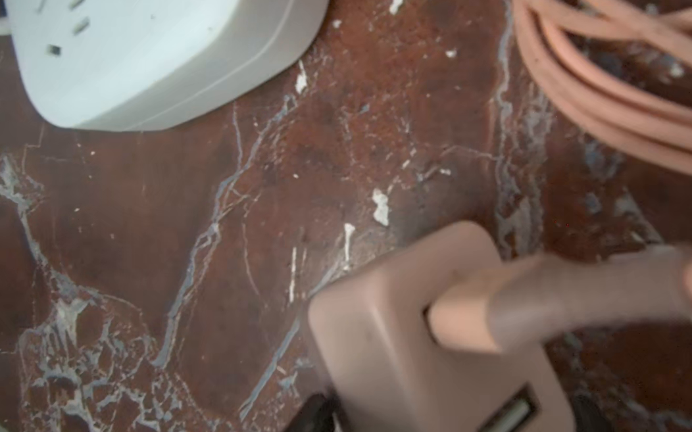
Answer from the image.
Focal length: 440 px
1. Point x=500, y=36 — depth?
Estimated at 9.3 centimetres.
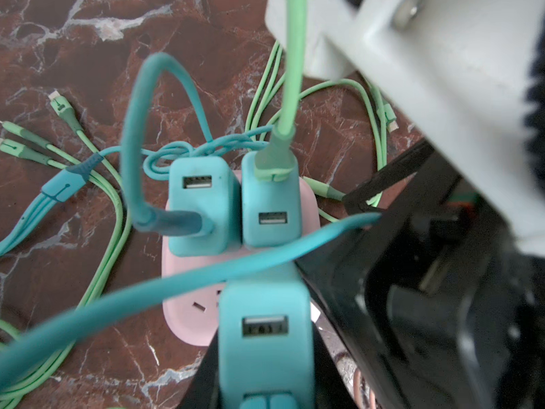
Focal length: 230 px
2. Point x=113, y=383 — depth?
Estimated at 6.9 centimetres.
